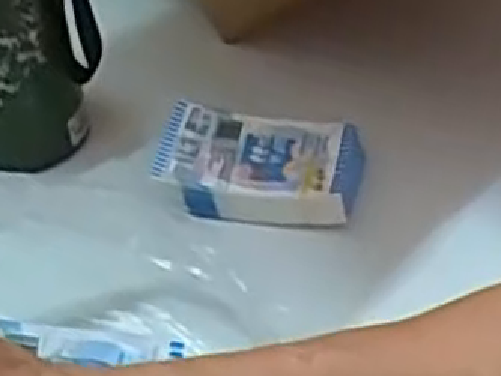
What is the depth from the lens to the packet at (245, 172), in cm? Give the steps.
Edge pixels: (155, 153), (361, 183)
Actual size parallel to the image plane ≈ 11.7 cm
Size in pixels = √((361 - 155)² + (183 - 153)²) = 208 px
Focal length ≈ 1010 px
Distance from the camera = focal length · actual size / size in pixels = 1010 · 11.7 / 208 = 56.8 cm
